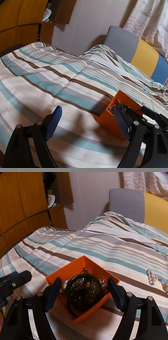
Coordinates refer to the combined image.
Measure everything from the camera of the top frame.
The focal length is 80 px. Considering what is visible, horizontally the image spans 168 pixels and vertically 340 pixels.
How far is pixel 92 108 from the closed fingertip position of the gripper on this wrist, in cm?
8.5

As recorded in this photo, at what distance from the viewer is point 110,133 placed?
162 mm

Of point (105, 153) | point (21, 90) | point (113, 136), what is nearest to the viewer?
point (105, 153)

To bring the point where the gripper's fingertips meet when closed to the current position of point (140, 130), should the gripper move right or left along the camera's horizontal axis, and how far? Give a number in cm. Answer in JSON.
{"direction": "right", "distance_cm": 4.8}

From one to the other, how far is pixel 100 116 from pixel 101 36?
118.7cm

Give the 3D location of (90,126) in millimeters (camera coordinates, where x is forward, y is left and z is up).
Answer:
(169, -15, -99)

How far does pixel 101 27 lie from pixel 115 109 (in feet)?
4.05

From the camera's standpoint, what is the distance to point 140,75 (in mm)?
804

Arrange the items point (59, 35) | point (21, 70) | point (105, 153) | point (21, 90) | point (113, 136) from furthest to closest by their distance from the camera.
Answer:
point (59, 35) > point (21, 70) > point (21, 90) > point (113, 136) > point (105, 153)

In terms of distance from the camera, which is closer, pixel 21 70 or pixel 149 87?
pixel 21 70

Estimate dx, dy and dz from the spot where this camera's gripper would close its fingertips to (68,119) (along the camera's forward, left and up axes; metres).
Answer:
(0.040, 0.042, -0.041)

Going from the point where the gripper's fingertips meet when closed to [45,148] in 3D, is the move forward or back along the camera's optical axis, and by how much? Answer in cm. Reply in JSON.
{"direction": "back", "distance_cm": 8.7}

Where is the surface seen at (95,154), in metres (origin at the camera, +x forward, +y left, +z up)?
(0.116, -0.022, -0.148)

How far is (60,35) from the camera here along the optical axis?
1.20 metres

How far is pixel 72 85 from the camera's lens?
253 millimetres

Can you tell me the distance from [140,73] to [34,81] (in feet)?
3.41

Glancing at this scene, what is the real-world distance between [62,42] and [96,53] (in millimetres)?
1006

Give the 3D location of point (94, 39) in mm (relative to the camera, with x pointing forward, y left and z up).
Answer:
(1083, -156, 693)

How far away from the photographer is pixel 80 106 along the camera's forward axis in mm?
204

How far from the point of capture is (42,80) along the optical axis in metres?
0.23

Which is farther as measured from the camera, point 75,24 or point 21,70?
point 75,24

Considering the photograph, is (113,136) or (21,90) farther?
(21,90)

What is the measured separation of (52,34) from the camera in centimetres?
119.8

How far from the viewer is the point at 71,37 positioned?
46.20 inches

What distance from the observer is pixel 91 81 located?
0.955 feet

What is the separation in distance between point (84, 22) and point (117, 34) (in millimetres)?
586

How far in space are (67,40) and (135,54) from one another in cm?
108.5
